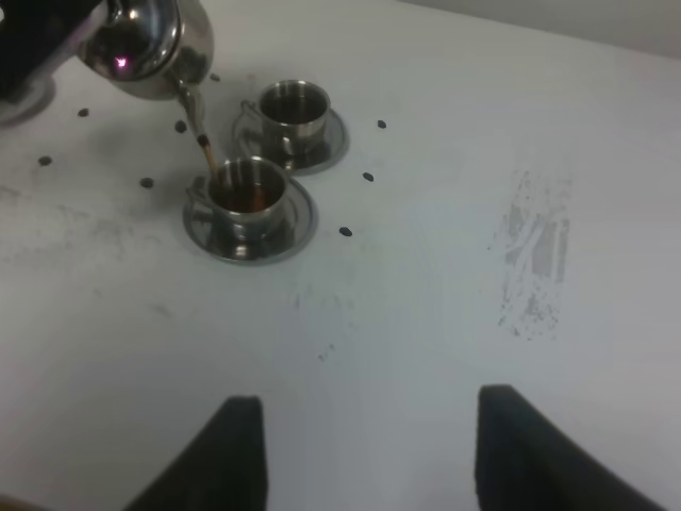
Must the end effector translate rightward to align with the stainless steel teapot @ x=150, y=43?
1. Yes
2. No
2. No
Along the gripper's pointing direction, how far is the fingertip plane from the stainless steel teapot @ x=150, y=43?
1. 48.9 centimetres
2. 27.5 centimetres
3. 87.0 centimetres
2. 27.5 centimetres
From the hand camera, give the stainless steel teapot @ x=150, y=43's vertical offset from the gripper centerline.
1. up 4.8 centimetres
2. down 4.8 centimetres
1. up 4.8 centimetres
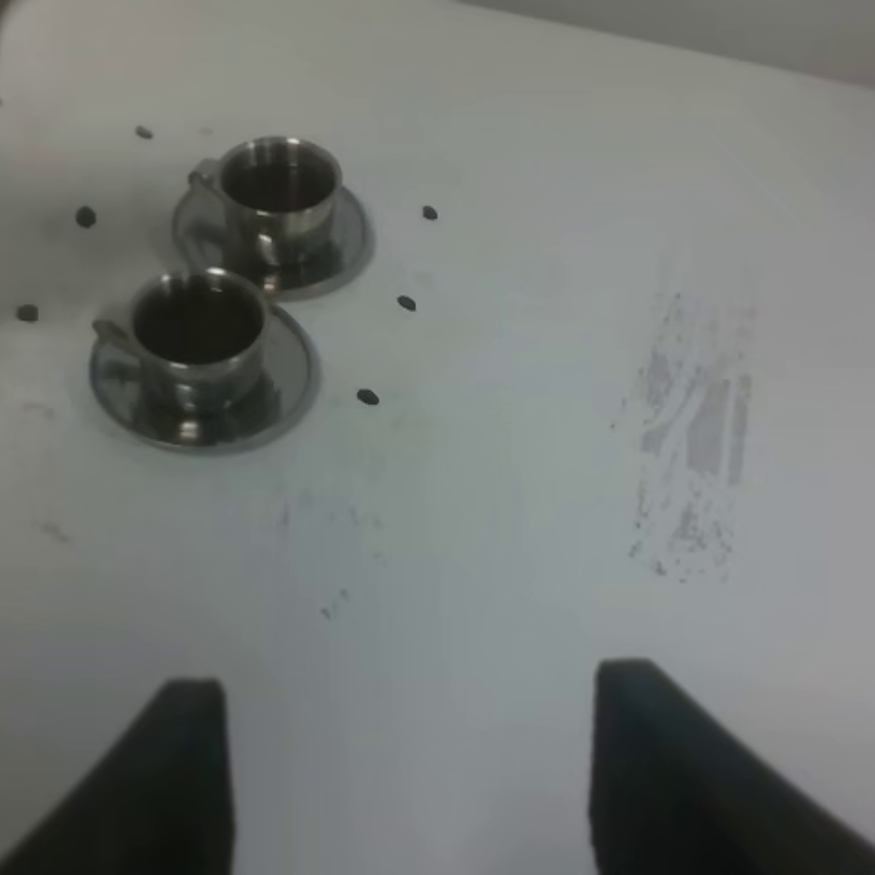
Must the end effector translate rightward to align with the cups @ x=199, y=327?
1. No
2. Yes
1. No
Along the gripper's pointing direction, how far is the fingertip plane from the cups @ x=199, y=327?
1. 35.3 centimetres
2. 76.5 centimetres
1. 35.3 centimetres
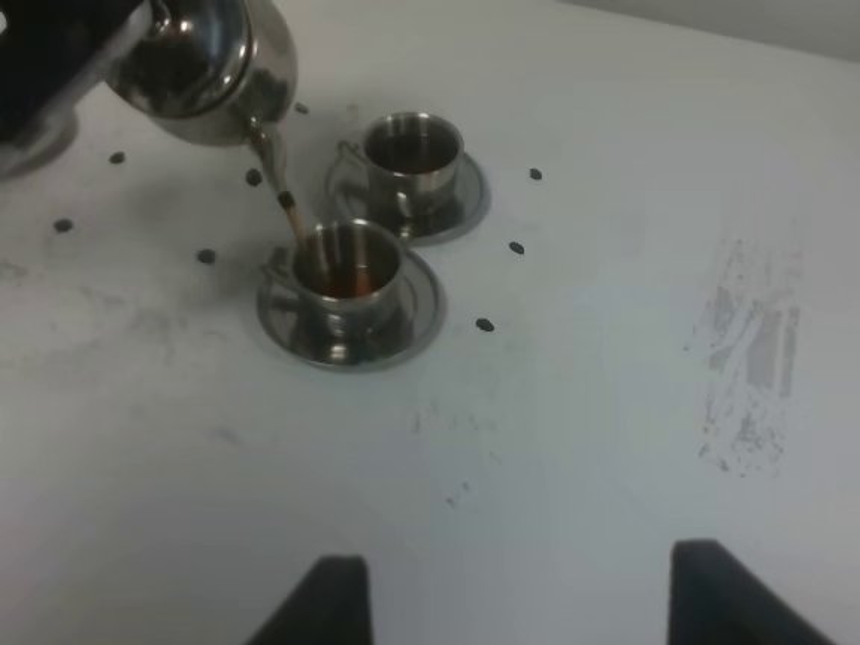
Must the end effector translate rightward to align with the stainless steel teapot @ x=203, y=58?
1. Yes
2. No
2. No
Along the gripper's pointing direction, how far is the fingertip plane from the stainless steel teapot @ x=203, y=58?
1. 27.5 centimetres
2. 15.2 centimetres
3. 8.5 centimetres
1. 27.5 centimetres
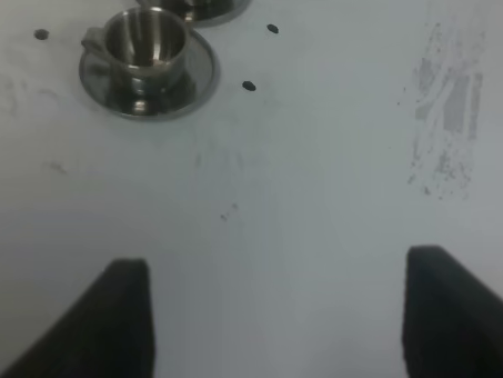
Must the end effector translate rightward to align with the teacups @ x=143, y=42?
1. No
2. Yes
1. No
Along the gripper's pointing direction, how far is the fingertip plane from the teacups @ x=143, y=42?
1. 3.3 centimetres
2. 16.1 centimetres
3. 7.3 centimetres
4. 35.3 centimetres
4. 35.3 centimetres
